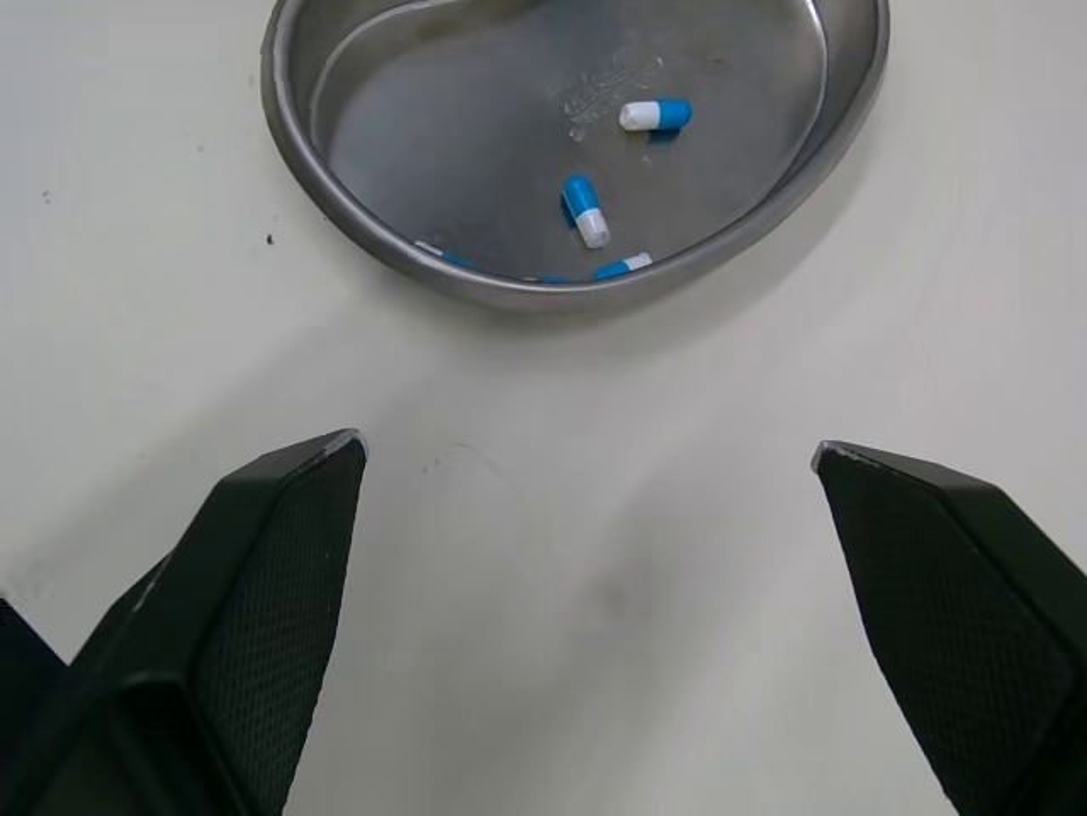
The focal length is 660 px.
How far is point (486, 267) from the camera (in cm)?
16.2
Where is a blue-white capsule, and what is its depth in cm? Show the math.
Position in the image: (663, 114)
Edge pixels: (620, 114), (692, 114)
Span in the image = 692 − 620 = 72 px
True span ≈ 2.0 cm
Distance = focal length × true span ÷ span in the image = 660 × 2.0 ÷ 72 = 18.3 cm
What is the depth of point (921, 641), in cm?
7.4
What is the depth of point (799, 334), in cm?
17.3
